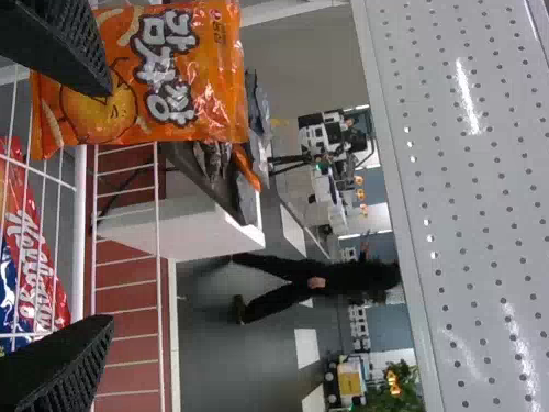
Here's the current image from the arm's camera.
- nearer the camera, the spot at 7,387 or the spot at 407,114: The spot at 7,387.
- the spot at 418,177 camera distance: 416 mm.
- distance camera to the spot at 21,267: 422 mm.
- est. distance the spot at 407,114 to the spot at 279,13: 203 mm.
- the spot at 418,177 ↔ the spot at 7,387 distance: 376 mm.
